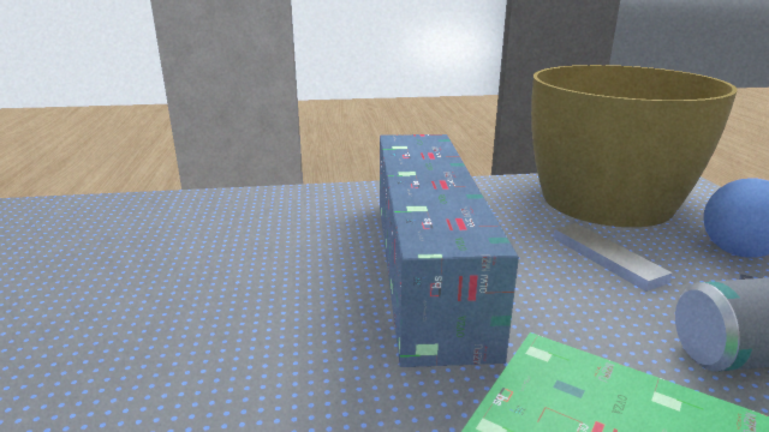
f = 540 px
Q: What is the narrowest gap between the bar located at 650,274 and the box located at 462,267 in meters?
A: approximately 0.088 meters
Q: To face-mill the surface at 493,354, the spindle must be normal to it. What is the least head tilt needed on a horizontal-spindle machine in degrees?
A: approximately 0°
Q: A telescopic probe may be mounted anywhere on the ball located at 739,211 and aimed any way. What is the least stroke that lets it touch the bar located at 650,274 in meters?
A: approximately 0.067 meters
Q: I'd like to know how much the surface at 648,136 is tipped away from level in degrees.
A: approximately 85°
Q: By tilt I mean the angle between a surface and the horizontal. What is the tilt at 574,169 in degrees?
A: approximately 77°
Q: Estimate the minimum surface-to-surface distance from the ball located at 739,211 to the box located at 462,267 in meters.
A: approximately 0.207 meters
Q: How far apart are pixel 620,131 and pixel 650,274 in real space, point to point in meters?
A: approximately 0.124 meters
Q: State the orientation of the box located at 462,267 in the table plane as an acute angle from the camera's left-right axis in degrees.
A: approximately 87°
